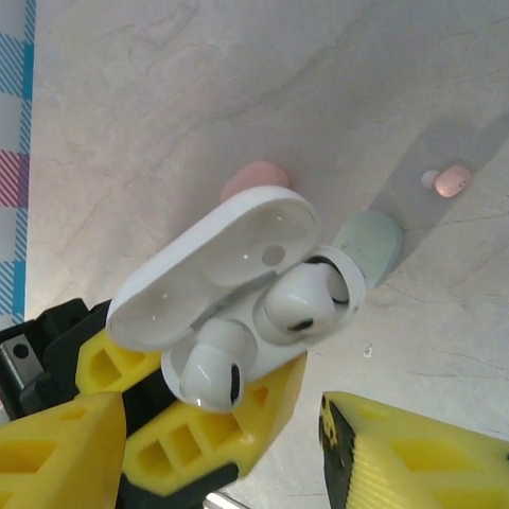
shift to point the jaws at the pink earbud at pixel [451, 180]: right: 14.6 cm, up: 0.0 cm
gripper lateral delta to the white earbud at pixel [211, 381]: left: 0.2 cm
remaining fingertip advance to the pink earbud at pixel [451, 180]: 18.6 cm
